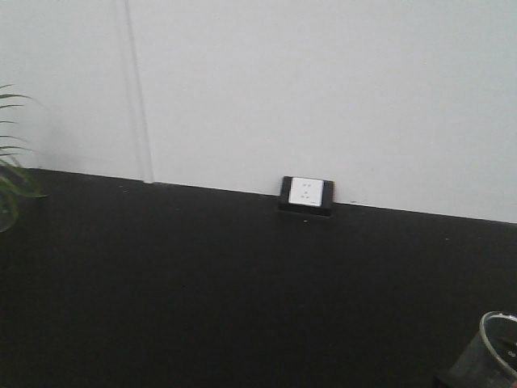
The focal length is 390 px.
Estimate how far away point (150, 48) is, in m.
1.04
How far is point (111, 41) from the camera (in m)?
1.05
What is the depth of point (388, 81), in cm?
98.1
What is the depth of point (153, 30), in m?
1.02
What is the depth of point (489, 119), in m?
0.97
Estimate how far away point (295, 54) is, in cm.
98.2
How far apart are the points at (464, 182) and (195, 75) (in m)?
0.78
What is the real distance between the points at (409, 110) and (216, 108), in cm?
51.0
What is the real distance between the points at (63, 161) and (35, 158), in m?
0.09
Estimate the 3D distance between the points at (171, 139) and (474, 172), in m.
0.83
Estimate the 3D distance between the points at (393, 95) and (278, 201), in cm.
40.4
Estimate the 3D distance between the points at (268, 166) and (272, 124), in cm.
12.1
